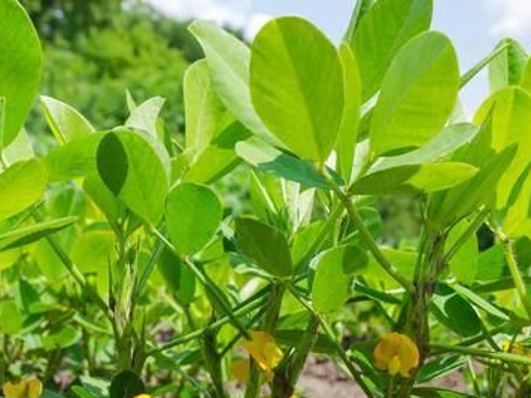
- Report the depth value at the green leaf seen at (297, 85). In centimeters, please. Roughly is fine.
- 51 centimeters
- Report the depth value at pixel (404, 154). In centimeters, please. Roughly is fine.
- 55 centimeters
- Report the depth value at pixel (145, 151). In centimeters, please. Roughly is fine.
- 58 centimeters
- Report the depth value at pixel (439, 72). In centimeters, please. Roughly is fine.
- 52 centimeters
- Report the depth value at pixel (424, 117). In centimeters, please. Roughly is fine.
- 54 centimeters
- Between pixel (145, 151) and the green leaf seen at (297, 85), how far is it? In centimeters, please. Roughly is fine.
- 10 centimeters
